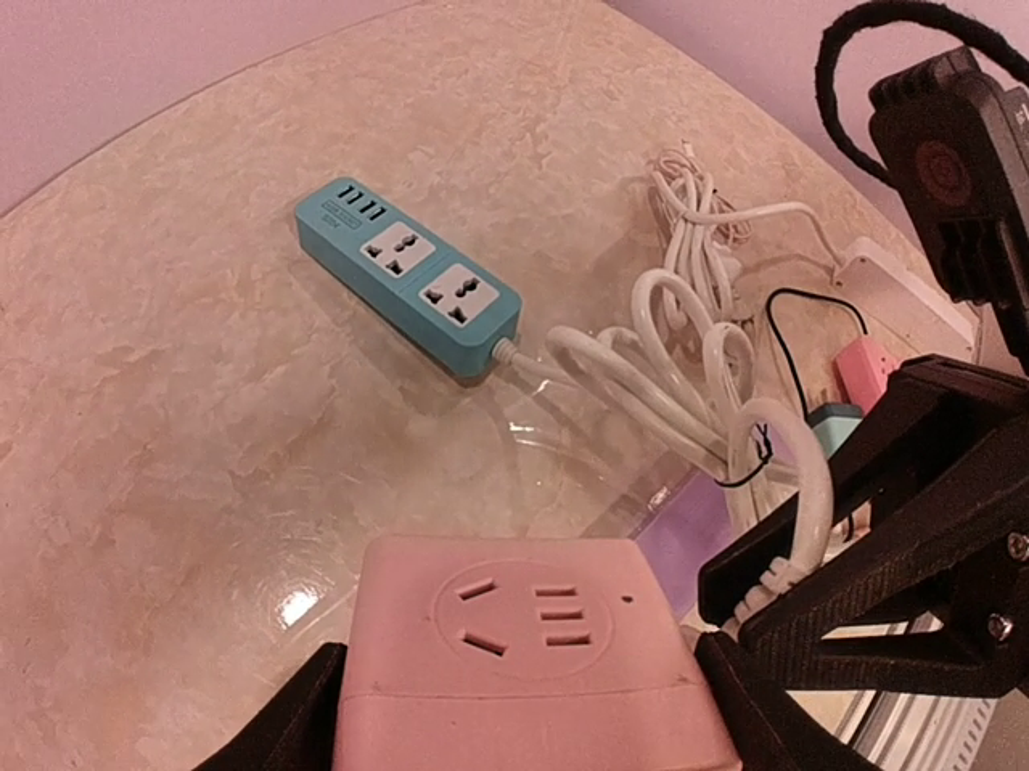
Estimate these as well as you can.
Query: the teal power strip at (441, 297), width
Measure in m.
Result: 0.059 m.
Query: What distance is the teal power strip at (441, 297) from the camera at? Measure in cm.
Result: 31.8 cm.
